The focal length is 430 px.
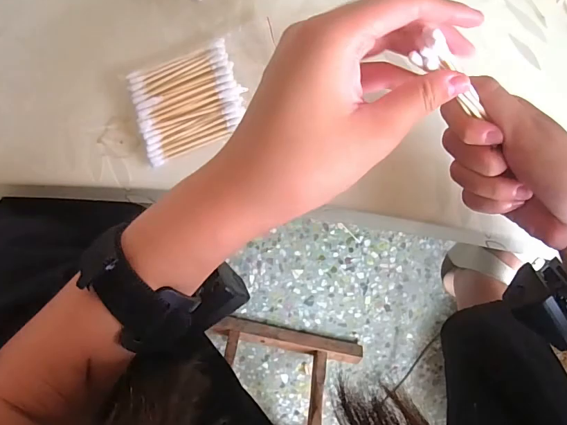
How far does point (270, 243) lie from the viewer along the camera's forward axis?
0.727m

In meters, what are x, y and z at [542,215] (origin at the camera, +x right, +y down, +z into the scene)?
(0.142, -0.005, 0.204)

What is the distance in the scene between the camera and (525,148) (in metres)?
0.184

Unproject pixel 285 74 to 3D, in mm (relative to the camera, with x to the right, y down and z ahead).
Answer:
(1, -52, 153)

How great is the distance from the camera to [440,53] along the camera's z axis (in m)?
0.176

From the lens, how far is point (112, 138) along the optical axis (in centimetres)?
29.2

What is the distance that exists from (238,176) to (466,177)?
13.0 centimetres

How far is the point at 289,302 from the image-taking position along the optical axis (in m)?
0.741

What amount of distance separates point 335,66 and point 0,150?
0.277 m

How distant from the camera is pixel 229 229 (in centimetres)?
16.6

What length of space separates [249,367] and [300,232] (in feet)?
0.873

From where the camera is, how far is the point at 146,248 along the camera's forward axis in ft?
0.538

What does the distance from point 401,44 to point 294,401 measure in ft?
2.360

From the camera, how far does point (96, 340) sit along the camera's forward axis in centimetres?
16.9

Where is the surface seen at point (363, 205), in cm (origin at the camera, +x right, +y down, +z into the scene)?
(5.9, -0.7, 31.7)

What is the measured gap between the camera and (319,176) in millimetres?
164
